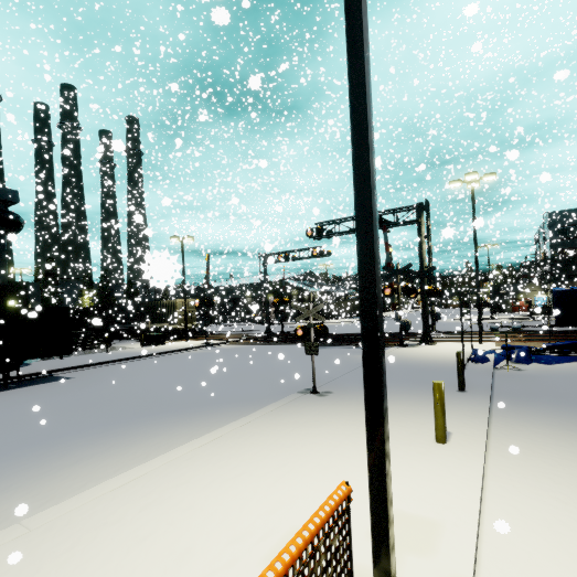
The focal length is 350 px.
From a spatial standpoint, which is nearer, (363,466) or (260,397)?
(363,466)

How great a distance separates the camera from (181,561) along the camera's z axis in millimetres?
3741

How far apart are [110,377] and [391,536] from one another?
1702cm

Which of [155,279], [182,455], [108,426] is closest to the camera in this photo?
[155,279]

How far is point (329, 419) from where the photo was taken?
8322 mm

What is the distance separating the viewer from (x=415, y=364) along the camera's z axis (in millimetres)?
15135

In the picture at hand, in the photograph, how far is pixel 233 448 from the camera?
22.4 feet

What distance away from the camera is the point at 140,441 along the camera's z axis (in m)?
8.18

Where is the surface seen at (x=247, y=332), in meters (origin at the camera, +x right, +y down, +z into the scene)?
(-4.86, 5.41, 41.73)

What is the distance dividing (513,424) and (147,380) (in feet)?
46.7

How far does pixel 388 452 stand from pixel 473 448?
13.2 feet

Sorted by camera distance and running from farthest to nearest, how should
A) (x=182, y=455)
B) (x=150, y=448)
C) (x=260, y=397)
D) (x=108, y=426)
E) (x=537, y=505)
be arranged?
1. (x=260, y=397)
2. (x=108, y=426)
3. (x=150, y=448)
4. (x=182, y=455)
5. (x=537, y=505)

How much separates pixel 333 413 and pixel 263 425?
1.88 metres

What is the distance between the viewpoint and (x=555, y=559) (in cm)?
368

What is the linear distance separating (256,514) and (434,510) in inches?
91.6

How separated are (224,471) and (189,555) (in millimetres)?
2032

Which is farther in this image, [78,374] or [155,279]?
[78,374]

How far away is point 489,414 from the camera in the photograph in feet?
28.1

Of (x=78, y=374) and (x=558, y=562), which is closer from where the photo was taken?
(x=558, y=562)

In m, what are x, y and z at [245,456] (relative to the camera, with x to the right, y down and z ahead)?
(-0.80, 3.16, 6.44)

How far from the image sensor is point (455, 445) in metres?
6.48

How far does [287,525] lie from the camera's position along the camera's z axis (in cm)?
427

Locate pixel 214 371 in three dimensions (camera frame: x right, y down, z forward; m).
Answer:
(-2.02, 2.30, 9.54)
